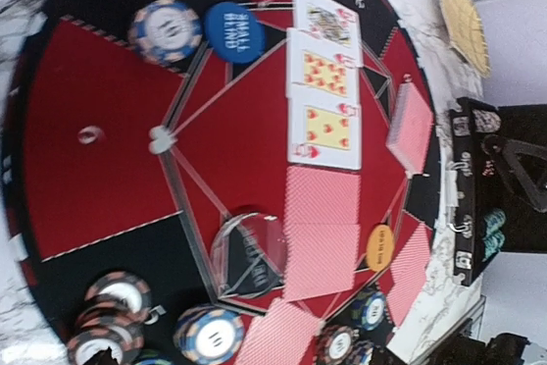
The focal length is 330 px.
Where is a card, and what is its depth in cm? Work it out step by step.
Position in the image: (323, 123)
Opposite edges: (324, 92), (324, 166)
Size in pixels = 166 - 92 = 74 px
Actual size: about 6.4 cm
Distance = focal length * actual size / size in pixels = 330 * 6.4 / 74 = 28.5 cm
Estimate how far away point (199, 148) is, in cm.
21.0
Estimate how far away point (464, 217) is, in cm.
42.6
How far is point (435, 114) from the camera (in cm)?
39.3
